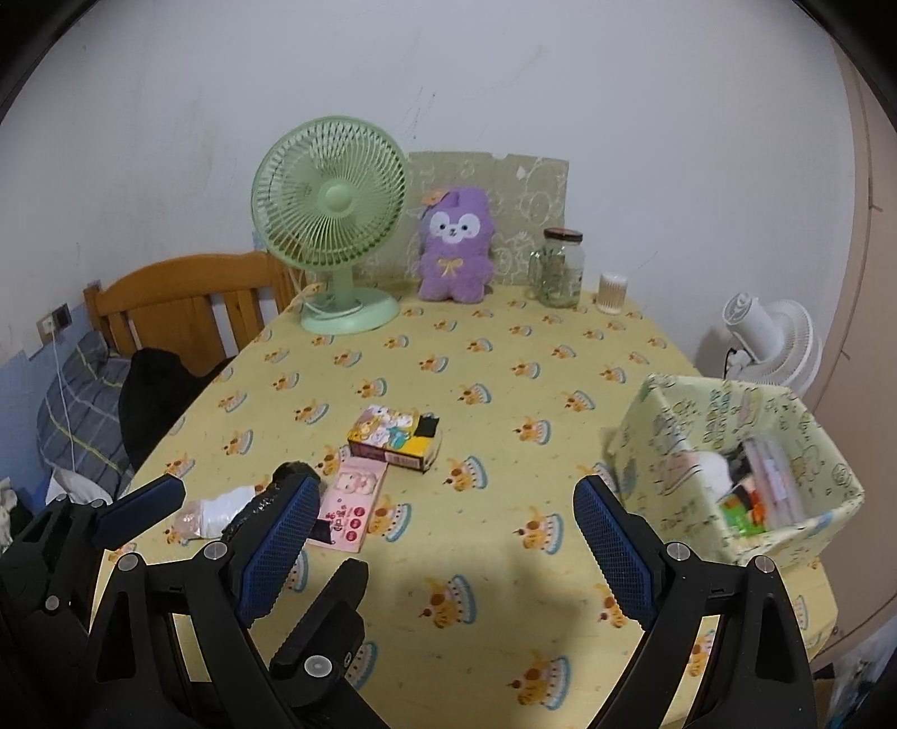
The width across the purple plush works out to 0.118 m.
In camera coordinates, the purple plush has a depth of 0.570 m.
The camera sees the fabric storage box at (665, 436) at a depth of 0.190 m.
